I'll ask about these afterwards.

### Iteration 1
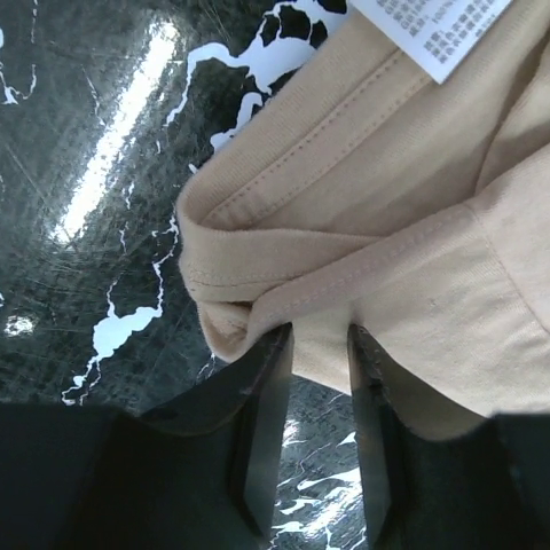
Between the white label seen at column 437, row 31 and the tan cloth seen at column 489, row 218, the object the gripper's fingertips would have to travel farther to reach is the white label.

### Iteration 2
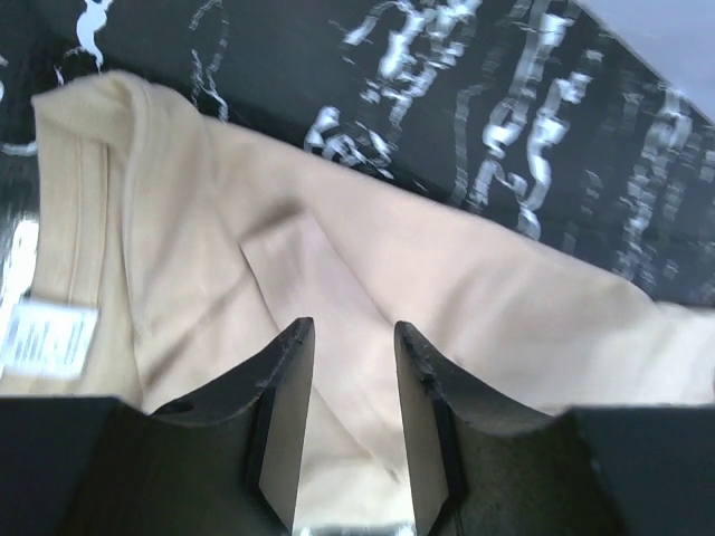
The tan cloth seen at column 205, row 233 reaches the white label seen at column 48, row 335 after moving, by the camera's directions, 62 mm to the left, 46 mm down and 19 mm back.
